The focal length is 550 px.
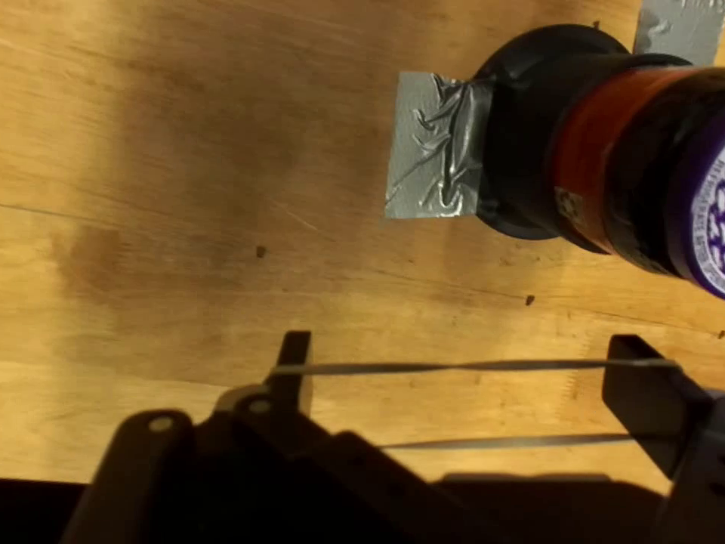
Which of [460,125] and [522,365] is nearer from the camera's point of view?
[460,125]

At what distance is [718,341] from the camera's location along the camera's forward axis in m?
0.347

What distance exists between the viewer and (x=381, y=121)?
0.258 metres

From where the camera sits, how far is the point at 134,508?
8.5 centimetres

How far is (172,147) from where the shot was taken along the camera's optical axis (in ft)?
0.802

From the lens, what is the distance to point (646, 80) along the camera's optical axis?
7.30 inches

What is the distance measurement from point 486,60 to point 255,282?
0.152m

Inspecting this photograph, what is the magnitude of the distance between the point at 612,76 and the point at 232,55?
0.152 m

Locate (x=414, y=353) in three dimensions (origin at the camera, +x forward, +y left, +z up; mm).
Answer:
(308, -29, -46)

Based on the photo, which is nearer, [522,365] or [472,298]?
[472,298]

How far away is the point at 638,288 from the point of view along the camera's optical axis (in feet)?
1.055

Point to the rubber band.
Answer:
(512, 365)

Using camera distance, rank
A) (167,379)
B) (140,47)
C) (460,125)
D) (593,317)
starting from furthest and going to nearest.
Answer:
1. (593,317)
2. (167,379)
3. (460,125)
4. (140,47)

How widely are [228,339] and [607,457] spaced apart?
26.1 centimetres

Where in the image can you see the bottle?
(608, 154)

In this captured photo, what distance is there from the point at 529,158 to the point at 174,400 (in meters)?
0.211

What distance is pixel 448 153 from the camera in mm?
268

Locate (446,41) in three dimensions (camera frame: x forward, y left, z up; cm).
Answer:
(25.1, -3.8, 10.4)

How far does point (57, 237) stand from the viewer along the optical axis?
0.249 metres
